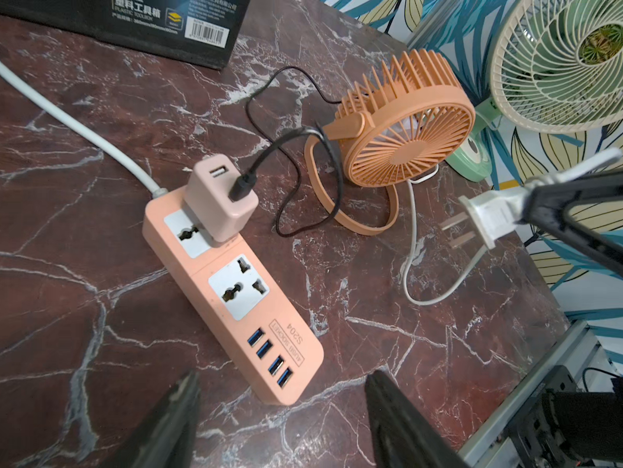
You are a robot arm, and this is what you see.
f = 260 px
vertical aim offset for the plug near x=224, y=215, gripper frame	2.7 cm up
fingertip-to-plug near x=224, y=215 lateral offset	3.4 cm left
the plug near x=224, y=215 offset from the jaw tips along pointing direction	8.0 cm
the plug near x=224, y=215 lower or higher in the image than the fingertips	higher
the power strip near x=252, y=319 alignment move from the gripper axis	1.9 cm left and 4.2 cm down
